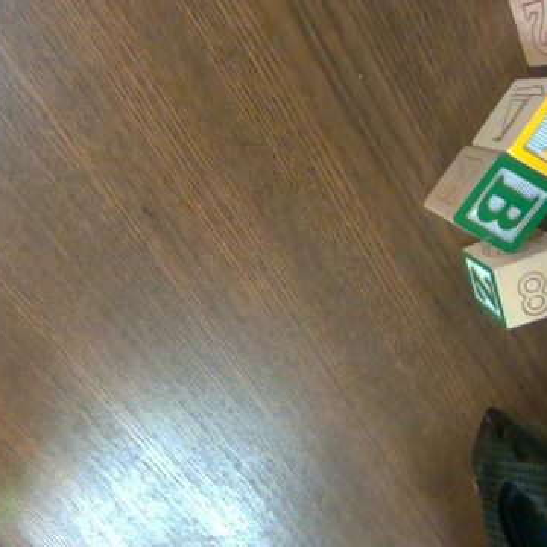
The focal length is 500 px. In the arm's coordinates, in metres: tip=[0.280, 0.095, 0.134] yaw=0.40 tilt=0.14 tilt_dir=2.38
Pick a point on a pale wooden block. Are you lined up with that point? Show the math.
Pale wooden block: pixel (526, 287)
Where the gripper would land: (217, 248)
Offset right in the image ~ 0.126 m
Offset up in the image ~ -0.005 m
Image right, in the arm's axes = (cos(yaw), sin(yaw)) = (cos(0.40), sin(0.40)) = (0.921, 0.389)
Image up, in the arm's axes = (-sin(yaw), cos(yaw)) = (-0.389, 0.921)
Move = offset right * image right + offset up * image up = 0.126 * (0.921, 0.389) + (-0.005) * (-0.389, 0.921) = (0.118, 0.044) m
New position = tip + move = (0.280, 0.095) + (0.118, 0.044) = (0.398, 0.139) m
Distance to move = sqrt(0.118**2 + 0.044**2) = 0.126 m
Lined up (within 0.02 m)? 0.126 >= 0.02, so no
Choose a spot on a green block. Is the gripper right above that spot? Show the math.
Green block: pixel (512, 198)
Where the gripper would land: (217, 248)
Offset right in the image ~ 0.113 m
Offset up in the image ~ 0.031 m
Image right, in the arm's axes = (cos(yaw), sin(yaw)) = (cos(0.40), sin(0.40)) = (0.921, 0.389)
Image up, in the arm's axes = (-sin(yaw), cos(yaw)) = (-0.389, 0.921)
Move = offset right * image right + offset up * image up = 0.113 * (0.921, 0.389) + 0.031 * (-0.389, 0.921) = (0.092, 0.073) m
New position = tip + move = (0.280, 0.095) + (0.092, 0.073) = (0.372, 0.168) m
Distance to move = sqrt(0.092**2 + 0.073**2) = 0.117 m
Lined up (within 0.02 m)? 0.117 >= 0.02, so no
